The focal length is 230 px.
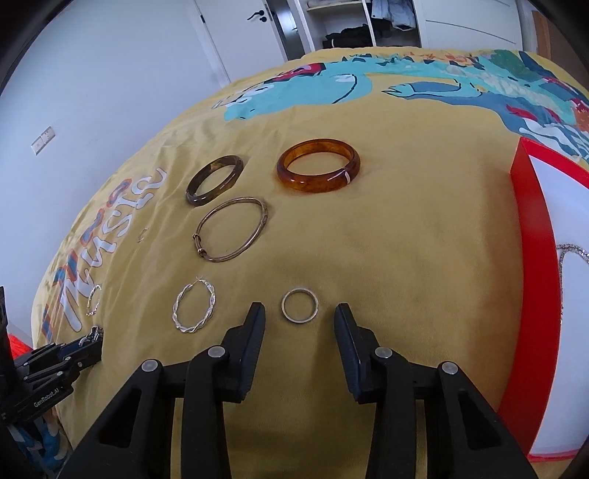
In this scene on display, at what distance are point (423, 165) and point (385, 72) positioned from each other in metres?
0.380

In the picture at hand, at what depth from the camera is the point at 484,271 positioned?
9.5 centimetres

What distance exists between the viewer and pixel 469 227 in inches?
4.43

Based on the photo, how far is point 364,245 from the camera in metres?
0.130

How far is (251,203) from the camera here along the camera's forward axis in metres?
0.188

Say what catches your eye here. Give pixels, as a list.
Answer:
- plain ring (299, 305)
- red box (530, 228)
- silver chain (565, 247)

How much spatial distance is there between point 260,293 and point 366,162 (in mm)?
136

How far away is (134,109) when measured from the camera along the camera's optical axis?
3.552 ft

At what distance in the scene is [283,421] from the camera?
0.276 feet

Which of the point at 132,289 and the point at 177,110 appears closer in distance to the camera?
the point at 132,289

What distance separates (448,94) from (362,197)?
279 millimetres

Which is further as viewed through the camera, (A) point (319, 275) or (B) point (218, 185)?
(B) point (218, 185)

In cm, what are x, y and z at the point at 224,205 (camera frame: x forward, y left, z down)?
(19.9, 7.0, -4.3)

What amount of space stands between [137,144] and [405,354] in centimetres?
186.2

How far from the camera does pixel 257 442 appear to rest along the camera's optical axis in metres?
0.079

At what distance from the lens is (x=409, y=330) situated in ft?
0.306

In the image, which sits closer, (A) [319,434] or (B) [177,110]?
(A) [319,434]

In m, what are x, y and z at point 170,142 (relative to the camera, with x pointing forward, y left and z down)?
(0.405, 0.288, -0.244)
